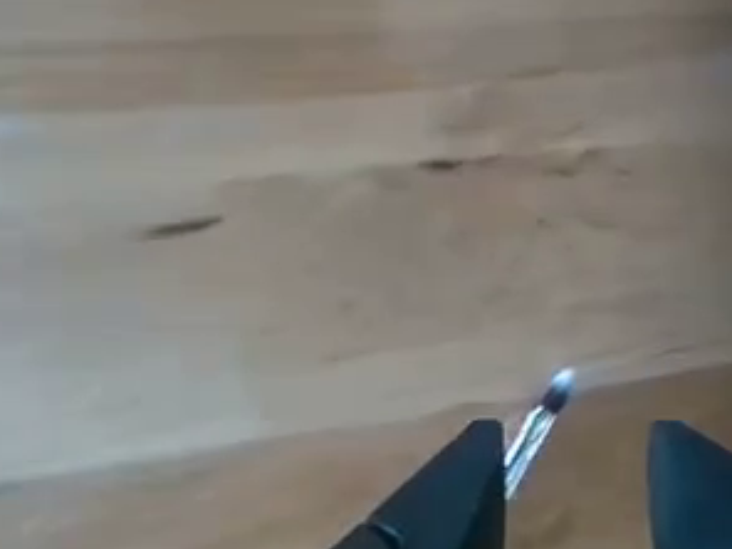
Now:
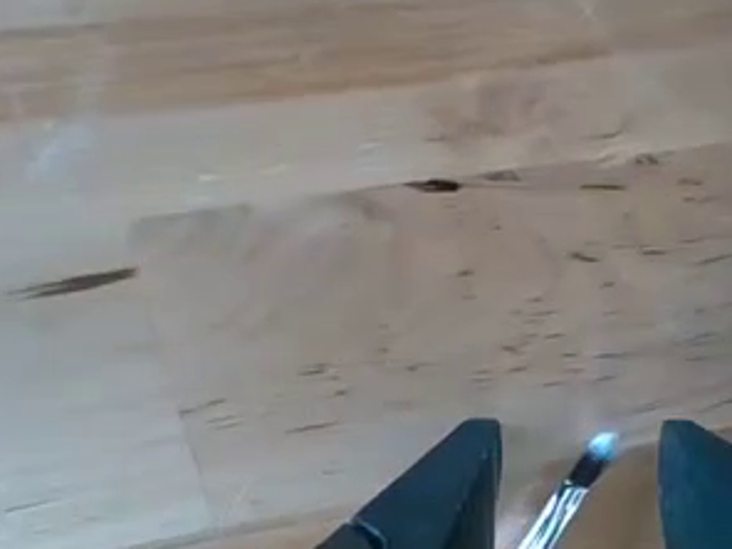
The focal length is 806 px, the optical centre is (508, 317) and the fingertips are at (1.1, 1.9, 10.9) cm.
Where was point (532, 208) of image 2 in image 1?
[510, 186]
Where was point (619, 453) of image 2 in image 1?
[579, 390]
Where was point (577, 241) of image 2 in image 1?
[544, 213]
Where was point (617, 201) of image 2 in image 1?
[572, 184]
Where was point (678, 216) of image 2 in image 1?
[618, 198]
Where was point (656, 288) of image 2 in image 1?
[605, 254]
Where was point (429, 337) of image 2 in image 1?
[434, 285]
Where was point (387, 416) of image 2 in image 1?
[402, 349]
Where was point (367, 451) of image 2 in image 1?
[386, 376]
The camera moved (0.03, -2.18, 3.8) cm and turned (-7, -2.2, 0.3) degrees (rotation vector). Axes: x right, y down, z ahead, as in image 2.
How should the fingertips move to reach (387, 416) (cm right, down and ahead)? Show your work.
Match in image 1: (402, 349)
Lens distortion: small
With the camera's turn undone = (402, 349) rotated by (7, 2.2, -0.3) degrees = (433, 251)
Disparity in y = 251 - 416 = -165 px
Pixels from centre = 251 - 317 = -66 px
Depth = (focal length * move down - pixels from centre * move ahead) / disparity = (806 * (-2.18) - (-66) * 3.8) / (-165) = (-1757.08 - (-250.8)) / (-165) = -1506.28 / (-165) = 9.1 cm
Right of the camera = (x - centre x) * depth / focal length = (387 - 508) * 9.1 / 806 = -1.4 cm
Down from the camera = (y - centre y) * depth / focal length = (416 - 317) * 9.1 / 806 = 1.1 cm
Offset = (right, down, depth) - fingertips = (-1.4, 1.1, 9.1) - (1.1, 1.9, 10.9) = (-2.5, -0.8, -1.8) cm
Would the fingertips close on that exact spot? maybe
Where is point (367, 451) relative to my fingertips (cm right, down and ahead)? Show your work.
Match in image 1: (386, 376)
Lens distortion: small
With the camera's turn undone = (386, 376) rotated by (7, 2.2, -0.3) degrees = (418, 278)
Disparity in y = 278 - 451 = -173 px
Pixels from centre = 278 - 317 = -39 px
Depth = (focal length * move down - pixels from centre * move ahead) / disparity = (806 * (-2.18) - (-39) * 3.8) / (-173) = (-1757.08 - (-148.2)) / (-173) = -1608.88 / (-173) = 9.3 cm
Right of the camera = (x - centre x) * depth / focal length = (367 - 508) * 9.3 / 806 = -1.6 cm
Down from the camera = (y - centre y) * depth / focal length = (451 - 317) * 9.3 / 806 = 1.5 cm
Offset = (right, down, depth) - fingertips = (-1.6, 1.5, 9.3) - (1.1, 1.9, 10.9) = (-2.7, -0.4, -1.6) cm
Would the fingertips close on that exact spot? maybe
